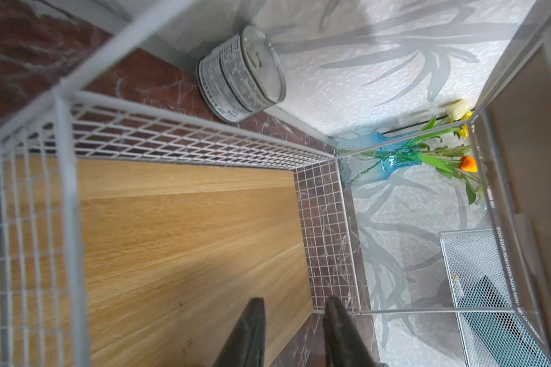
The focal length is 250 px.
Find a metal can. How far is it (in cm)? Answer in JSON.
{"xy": [241, 82], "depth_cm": 23.1}
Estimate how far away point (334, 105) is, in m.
0.491
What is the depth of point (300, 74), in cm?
35.5
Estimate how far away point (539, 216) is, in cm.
16.1
